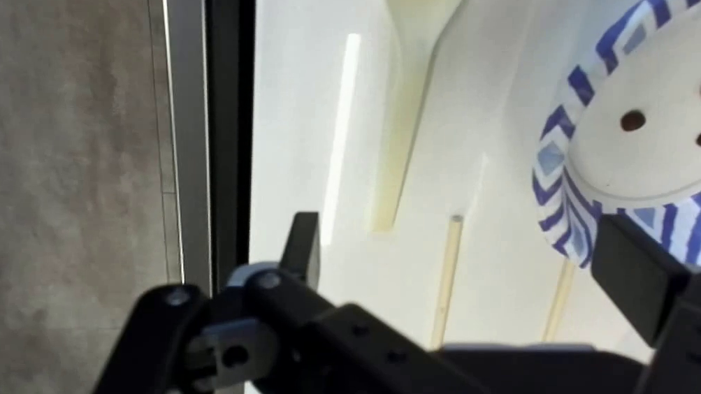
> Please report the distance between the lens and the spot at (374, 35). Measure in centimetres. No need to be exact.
20
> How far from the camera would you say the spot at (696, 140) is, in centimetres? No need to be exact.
24
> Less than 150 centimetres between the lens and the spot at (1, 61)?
Yes.
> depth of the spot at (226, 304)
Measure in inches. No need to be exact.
5
